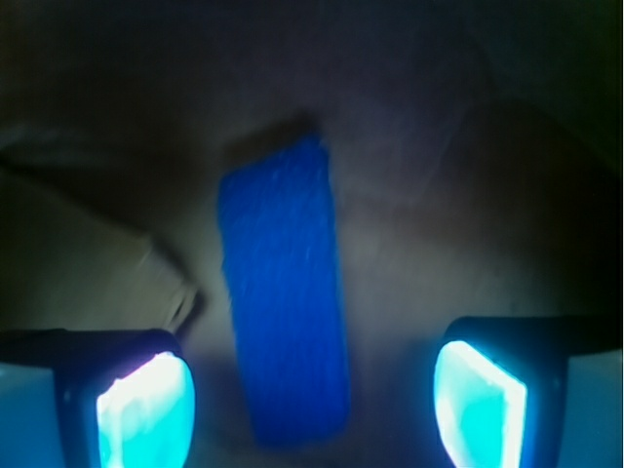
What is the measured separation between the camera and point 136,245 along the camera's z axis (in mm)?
95

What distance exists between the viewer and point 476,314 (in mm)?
88

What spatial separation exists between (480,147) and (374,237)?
0.041m

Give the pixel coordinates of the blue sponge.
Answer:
(285, 302)

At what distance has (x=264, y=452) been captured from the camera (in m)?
0.087

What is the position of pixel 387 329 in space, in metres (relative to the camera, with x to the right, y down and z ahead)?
(0.026, 0.025, 0.090)

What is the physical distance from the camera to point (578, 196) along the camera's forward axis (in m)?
0.088

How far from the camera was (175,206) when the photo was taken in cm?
9.8

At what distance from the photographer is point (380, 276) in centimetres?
9.2

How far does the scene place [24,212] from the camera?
103mm

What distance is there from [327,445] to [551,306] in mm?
74

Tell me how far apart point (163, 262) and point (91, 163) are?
0.042m

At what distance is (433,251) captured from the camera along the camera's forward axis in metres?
0.090

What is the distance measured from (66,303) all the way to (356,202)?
9.5 cm

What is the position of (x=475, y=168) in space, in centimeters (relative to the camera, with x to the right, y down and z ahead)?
(5.2, -2.1, 9.2)
